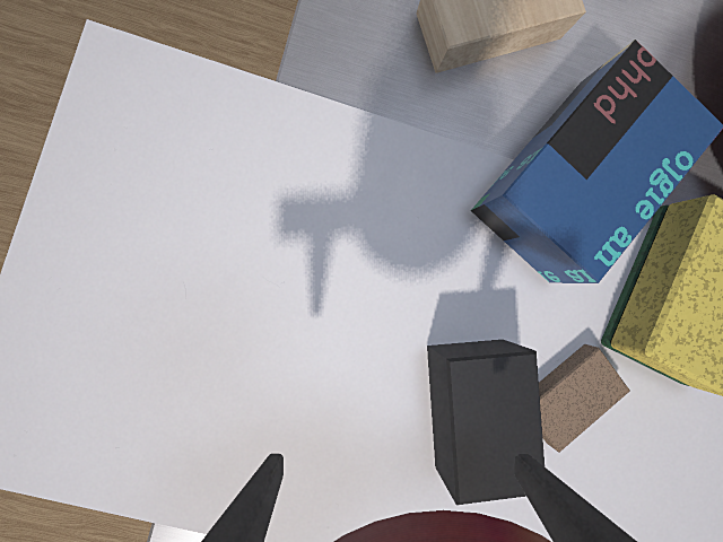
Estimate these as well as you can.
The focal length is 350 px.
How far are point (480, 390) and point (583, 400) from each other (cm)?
Roughly 6.9 centimeters
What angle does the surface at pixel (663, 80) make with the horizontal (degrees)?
Roughly 0 degrees
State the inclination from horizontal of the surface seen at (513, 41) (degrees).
Roughly 90 degrees
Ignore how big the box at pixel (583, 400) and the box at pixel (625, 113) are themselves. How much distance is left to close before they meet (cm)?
Roughly 3.9 centimeters
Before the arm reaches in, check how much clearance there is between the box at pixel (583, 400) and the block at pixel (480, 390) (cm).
Roughly 0.5 centimeters
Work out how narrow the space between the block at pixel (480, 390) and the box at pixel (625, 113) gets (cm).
Roughly 4.0 centimeters
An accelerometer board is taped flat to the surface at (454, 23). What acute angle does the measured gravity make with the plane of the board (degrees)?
Roughly 90 degrees
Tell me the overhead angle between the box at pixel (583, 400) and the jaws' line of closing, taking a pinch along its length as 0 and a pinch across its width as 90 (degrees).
Roughly 37 degrees
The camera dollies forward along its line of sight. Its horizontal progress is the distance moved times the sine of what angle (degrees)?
Roughly 5 degrees
